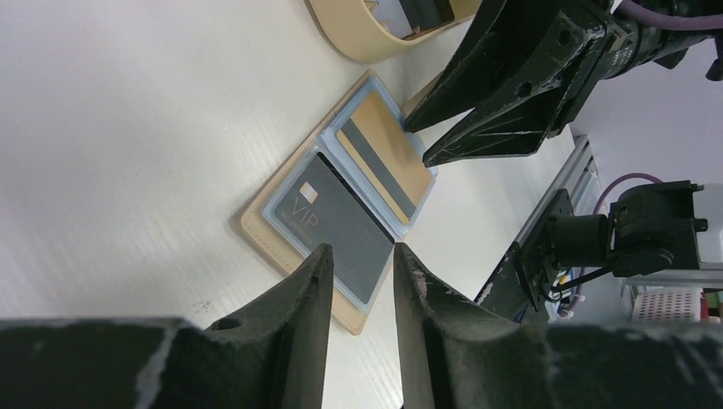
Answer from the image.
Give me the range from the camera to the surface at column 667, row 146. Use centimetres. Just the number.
60.3
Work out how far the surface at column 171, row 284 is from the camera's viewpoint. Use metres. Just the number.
0.163
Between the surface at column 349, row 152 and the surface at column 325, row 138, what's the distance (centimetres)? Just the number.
1.9
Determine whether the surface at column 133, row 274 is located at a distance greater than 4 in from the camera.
yep
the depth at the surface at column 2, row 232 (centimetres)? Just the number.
12.8
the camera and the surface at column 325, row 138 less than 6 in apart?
nope
